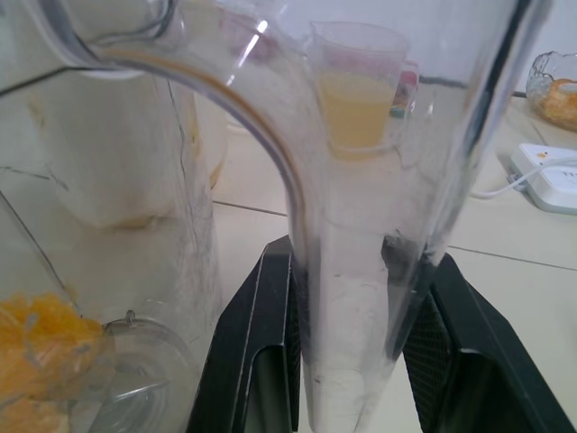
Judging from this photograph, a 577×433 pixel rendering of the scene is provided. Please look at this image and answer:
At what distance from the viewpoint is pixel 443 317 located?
2.49 inches

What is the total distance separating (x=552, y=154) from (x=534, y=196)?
0.063m

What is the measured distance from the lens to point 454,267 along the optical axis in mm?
75

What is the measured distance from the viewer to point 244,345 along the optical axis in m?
0.059

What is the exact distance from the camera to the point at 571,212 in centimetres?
32.2

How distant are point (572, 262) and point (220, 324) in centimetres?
31.8

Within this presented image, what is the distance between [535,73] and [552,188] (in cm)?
27.3

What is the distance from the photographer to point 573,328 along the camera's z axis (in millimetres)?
225

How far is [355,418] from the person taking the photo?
0.318ft

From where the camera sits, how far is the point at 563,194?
31.3cm

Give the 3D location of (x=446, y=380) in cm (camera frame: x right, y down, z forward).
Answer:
(2.8, 2.8, 6.1)

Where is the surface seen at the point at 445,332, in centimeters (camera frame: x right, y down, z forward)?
(2.8, 2.0, 6.1)

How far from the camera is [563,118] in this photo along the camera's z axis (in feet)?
1.493

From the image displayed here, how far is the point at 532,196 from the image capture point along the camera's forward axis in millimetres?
332

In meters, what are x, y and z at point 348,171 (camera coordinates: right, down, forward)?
(0.019, -0.013, 0.106)
